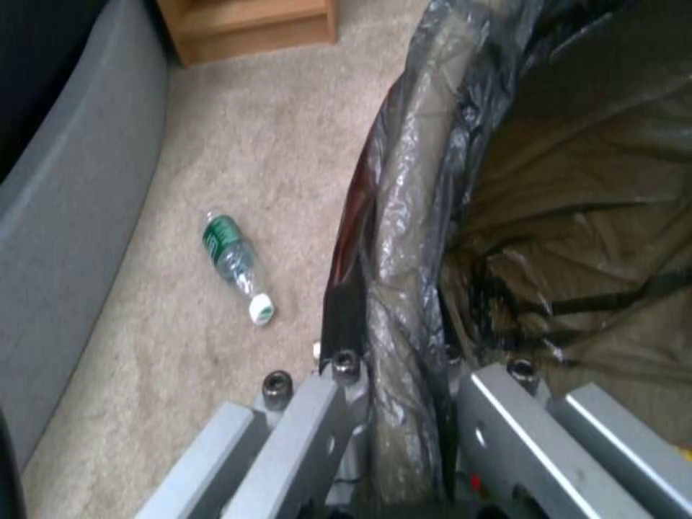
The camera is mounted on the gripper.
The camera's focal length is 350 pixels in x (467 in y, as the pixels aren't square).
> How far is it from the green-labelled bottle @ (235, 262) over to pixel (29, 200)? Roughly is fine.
around 27 cm
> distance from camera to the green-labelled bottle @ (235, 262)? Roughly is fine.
around 56 cm
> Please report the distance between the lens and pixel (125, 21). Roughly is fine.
around 70 cm
